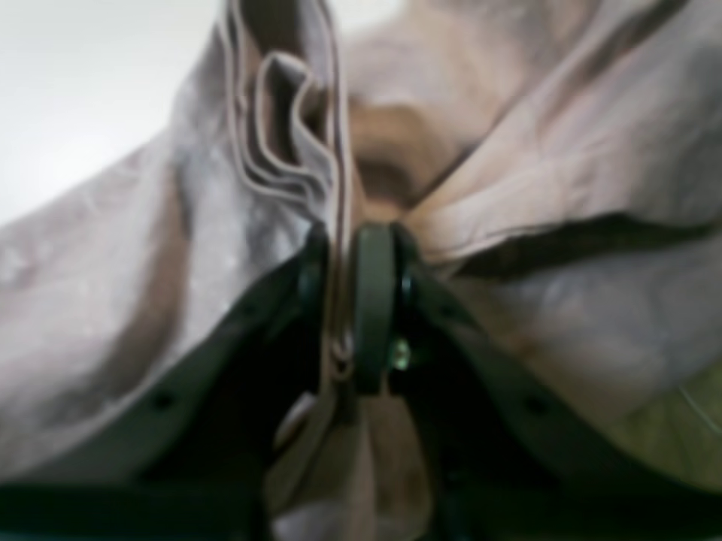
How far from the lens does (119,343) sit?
5.29 inches

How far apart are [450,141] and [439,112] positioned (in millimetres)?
11

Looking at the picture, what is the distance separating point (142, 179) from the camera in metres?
0.142

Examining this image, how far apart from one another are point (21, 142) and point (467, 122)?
164 millimetres

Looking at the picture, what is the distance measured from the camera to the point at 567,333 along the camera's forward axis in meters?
0.137

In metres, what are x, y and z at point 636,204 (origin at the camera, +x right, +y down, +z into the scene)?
(0.083, -0.020, 0.125)

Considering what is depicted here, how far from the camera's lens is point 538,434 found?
5.8cm

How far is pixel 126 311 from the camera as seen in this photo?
0.441ft

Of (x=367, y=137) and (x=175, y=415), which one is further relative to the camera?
(x=367, y=137)

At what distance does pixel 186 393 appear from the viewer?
64 mm

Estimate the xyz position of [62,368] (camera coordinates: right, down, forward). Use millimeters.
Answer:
(-100, 33, 133)

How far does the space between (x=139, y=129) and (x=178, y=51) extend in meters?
0.033

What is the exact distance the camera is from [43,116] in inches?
5.86

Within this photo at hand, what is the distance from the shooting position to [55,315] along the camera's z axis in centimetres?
13.8

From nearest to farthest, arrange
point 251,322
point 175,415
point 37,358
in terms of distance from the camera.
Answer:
point 175,415 → point 251,322 → point 37,358

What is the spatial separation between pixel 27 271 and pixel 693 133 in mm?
227

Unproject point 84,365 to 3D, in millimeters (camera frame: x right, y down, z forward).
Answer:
(-92, 32, 133)

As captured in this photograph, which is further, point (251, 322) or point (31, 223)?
point (31, 223)

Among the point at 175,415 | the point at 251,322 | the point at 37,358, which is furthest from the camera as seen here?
the point at 37,358

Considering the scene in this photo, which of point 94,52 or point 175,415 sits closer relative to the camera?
point 175,415

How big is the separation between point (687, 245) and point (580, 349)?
50 millimetres

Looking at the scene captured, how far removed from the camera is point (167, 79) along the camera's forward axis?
5.94 inches
